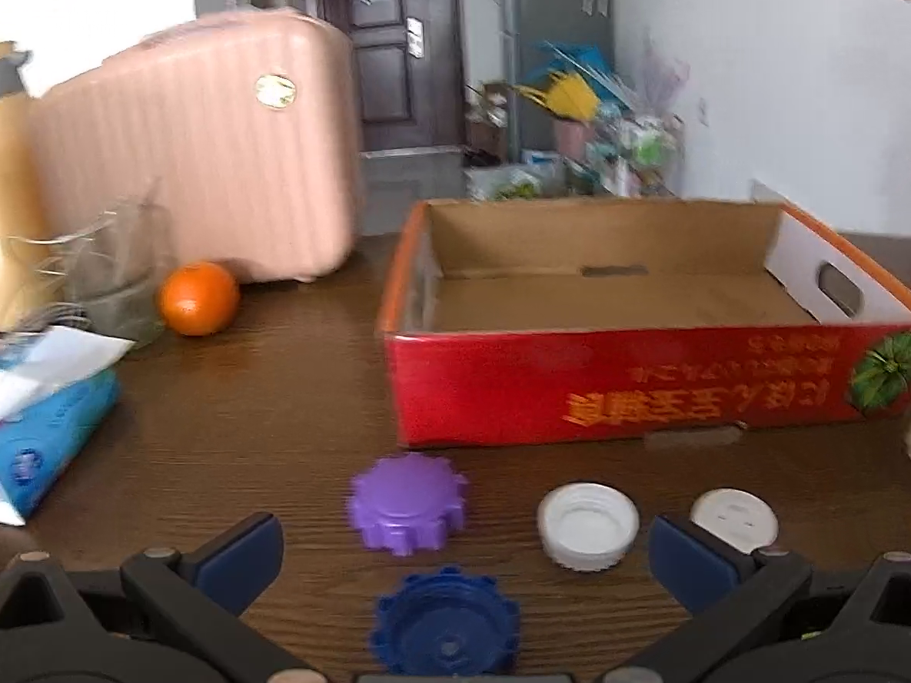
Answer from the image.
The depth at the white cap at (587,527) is 0.238m.
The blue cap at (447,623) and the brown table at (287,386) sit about 0.214m from each other.
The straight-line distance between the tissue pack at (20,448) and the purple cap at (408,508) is 0.233m.
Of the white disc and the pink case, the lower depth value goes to the white disc.
